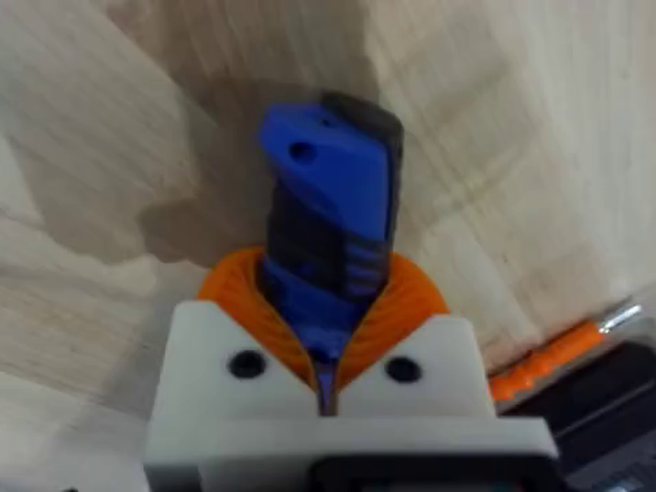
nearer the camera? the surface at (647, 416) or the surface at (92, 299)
surface at (92, 299)
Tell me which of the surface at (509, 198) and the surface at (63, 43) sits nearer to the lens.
surface at (63, 43)
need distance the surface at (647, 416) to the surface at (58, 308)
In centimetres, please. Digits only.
33.9
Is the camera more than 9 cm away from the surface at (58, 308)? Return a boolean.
true
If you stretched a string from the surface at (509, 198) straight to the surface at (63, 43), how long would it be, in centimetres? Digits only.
17.8
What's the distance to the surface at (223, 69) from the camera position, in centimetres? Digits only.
14.5
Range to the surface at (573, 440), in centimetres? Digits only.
33.3
